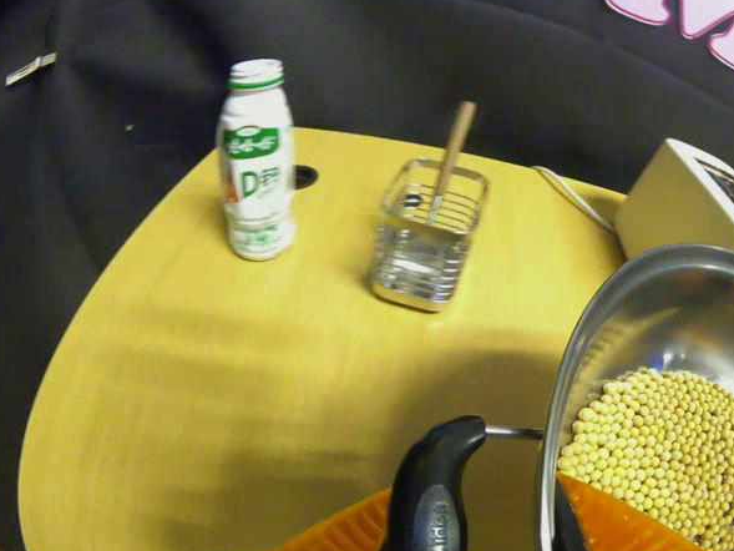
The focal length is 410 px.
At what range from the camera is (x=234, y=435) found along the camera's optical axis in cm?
24.8

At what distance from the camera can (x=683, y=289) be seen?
0.161 meters

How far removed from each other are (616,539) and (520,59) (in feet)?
1.965

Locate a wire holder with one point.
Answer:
[428, 238]

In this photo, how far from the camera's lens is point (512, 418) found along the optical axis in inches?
10.46

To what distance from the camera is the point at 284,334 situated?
0.314m

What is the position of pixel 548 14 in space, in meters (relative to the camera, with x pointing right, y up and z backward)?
(0.209, 0.422, -0.399)

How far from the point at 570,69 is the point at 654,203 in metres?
0.267

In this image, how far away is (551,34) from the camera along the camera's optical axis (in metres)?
0.420

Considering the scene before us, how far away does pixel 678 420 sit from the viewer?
0.159m

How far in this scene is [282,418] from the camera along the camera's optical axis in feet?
0.856

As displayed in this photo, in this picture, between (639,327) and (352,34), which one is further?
(352,34)

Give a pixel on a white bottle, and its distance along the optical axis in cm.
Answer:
(257,163), 29.8 cm

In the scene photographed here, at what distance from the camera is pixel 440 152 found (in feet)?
1.870

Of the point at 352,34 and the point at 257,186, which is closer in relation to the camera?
the point at 257,186

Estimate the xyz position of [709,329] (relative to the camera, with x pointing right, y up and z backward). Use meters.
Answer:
(0.199, -0.035, -0.169)

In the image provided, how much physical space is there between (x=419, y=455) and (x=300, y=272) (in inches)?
11.21

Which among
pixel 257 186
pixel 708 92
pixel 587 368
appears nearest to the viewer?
pixel 587 368

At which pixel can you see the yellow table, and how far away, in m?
(209, 369), 0.285 m

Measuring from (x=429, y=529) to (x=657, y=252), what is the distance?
16.2 centimetres
